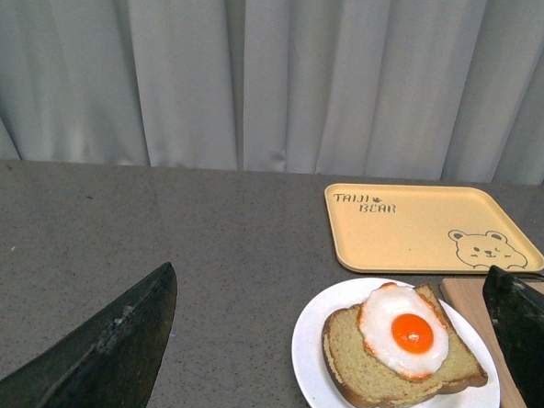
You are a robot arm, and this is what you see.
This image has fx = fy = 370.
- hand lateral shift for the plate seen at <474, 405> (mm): right by 155
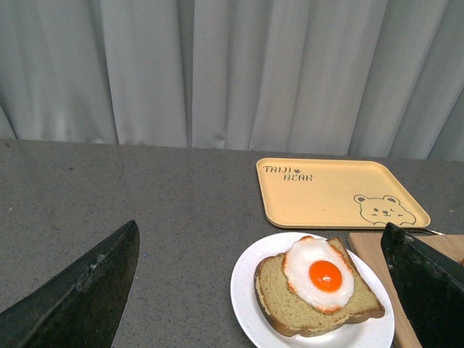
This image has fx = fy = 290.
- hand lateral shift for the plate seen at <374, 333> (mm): right by 155
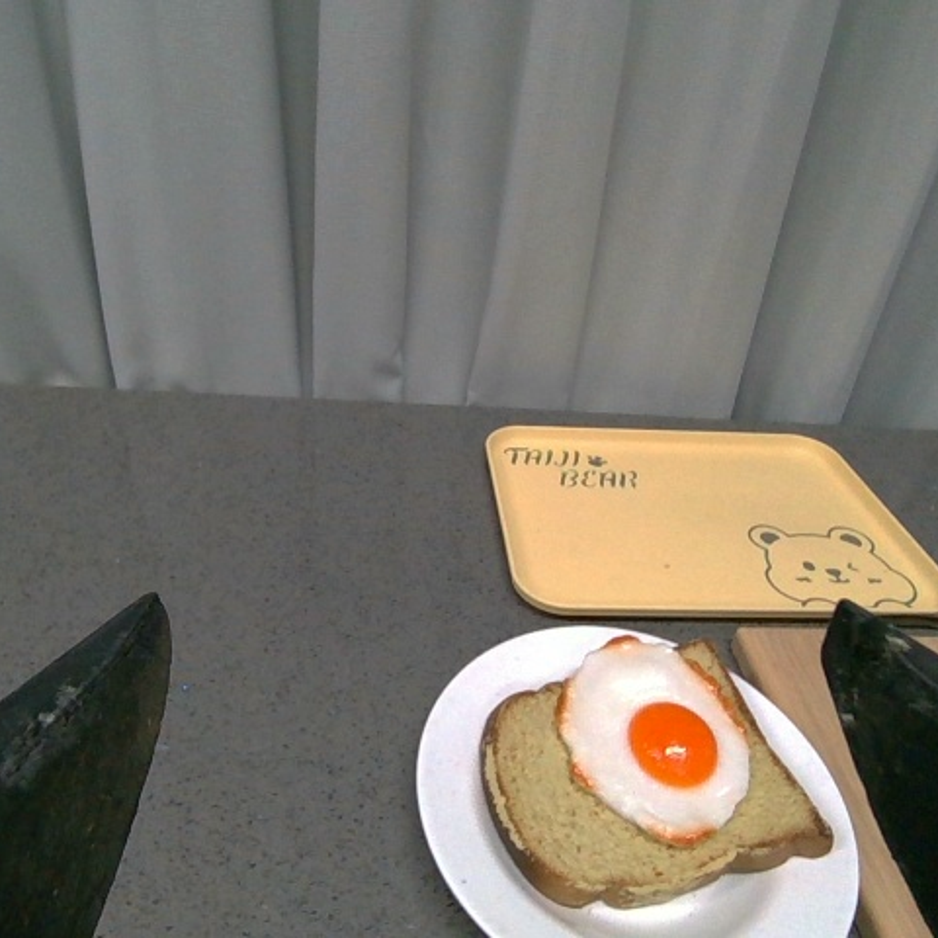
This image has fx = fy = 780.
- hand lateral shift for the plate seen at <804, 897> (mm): right by 155
